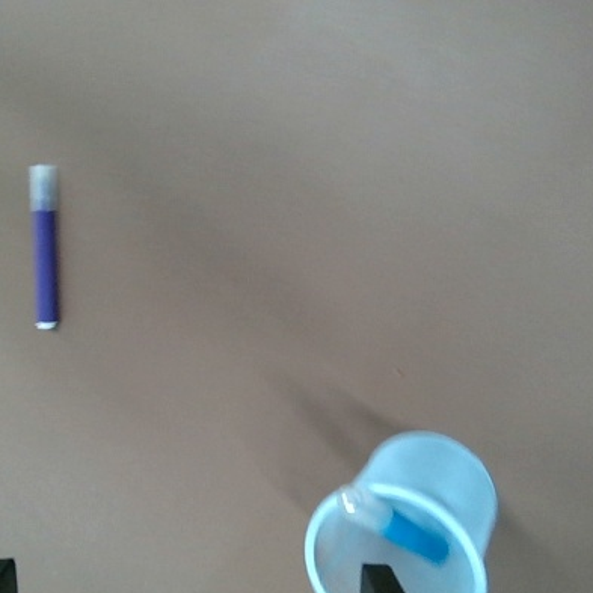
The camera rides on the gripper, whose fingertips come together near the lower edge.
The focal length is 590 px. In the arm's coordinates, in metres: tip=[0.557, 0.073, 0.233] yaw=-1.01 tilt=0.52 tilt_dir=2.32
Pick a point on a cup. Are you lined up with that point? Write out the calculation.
Cup: pixel (463, 497)
Going straight down, the gripper lands at: (396, 389)
Offset right in the picture ≈ 0.050 m
Offset up in the picture ≈ -0.040 m
Picture right, in the arm's axes = (cos(yaw), sin(yaw)) = (cos(-1.01), sin(-1.01)) = (0.532, -0.847)
Picture up, in the arm's axes = (-sin(yaw), cos(yaw)) = (0.847, 0.532)
Move = offset right × picture right + offset up × picture up = 0.050 × (0.532, -0.847) + (-0.040) × (0.847, 0.532) = (-0.007, -0.064) m
Target = tip + move = (0.557, 0.073) + (-0.007, -0.064) = (0.550, 0.009) m
Distance to move = √((-0.007)² + (-0.064)²) = 0.064 m
Lined up (within 0.02 m)? 0.064 ≥ 0.02, so no
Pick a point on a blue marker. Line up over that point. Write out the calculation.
Blue marker: pixel (408, 533)
Going straight down, the gripper lands at: (396, 389)
Offset right in the picture ≈ 0.023 m
Offset up in the picture ≈ -0.067 m
Picture right, in the arm's axes = (cos(yaw), sin(yaw)) = (cos(-1.01), sin(-1.01)) = (0.532, -0.847)
Picture up, in the arm's axes = (-sin(yaw), cos(yaw)) = (0.847, 0.532)
Move = offset right × picture right + offset up × picture up = 0.023 × (0.532, -0.847) + (-0.067) × (0.847, 0.532) = (-0.045, -0.055) m
Target = tip + move = (0.557, 0.073) + (-0.045, -0.055) = (0.512, 0.018) m
Distance to move = √((-0.045)² + (-0.055)²) = 0.071 m
Lined up before the move (within 0.02 m)? 0.071 ≥ 0.02, so no
